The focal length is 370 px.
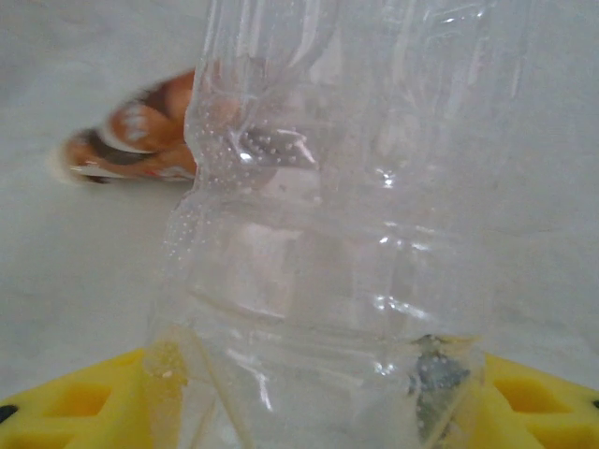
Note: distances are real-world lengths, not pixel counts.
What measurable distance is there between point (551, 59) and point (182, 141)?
8.08 inches

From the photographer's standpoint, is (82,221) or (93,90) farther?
(93,90)

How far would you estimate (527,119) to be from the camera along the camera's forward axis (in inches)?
7.66

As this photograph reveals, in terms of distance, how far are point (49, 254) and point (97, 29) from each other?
0.658 ft

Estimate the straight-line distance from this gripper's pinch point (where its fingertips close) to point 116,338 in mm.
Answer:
179

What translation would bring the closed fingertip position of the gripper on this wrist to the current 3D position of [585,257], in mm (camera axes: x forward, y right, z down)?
(77, 134, -20)

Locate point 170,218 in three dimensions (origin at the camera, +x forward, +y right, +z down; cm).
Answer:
(23.9, -8.1, -0.5)

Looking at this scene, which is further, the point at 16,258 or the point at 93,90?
the point at 93,90

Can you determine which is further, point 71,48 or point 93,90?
point 71,48

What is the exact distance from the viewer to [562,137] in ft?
0.614

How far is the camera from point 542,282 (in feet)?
0.563

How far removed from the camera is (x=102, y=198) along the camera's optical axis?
26.2 centimetres

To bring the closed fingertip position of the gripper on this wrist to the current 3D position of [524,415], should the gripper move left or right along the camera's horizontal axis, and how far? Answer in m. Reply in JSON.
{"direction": "right", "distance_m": 0.035}

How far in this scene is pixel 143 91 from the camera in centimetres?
20.5

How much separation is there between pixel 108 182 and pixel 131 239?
0.043 meters

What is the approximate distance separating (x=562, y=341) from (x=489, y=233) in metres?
0.057

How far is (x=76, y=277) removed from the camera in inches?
9.80

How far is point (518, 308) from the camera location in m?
0.171

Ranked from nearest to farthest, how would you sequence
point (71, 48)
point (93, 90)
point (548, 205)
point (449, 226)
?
1. point (449, 226)
2. point (548, 205)
3. point (93, 90)
4. point (71, 48)

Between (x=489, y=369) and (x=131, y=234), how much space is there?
22.9 cm

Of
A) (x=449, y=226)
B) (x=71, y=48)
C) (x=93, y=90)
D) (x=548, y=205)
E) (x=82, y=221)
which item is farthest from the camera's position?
(x=71, y=48)

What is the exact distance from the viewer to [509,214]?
184mm

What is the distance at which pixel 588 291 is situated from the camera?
166 millimetres

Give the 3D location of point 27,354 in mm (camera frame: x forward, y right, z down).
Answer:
(242, -178, 85)

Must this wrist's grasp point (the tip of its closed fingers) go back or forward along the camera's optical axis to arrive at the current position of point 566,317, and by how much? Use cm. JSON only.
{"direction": "forward", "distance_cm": 7.3}

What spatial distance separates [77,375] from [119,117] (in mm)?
169

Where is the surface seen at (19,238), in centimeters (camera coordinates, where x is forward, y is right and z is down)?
(27.4, -20.7, 1.0)
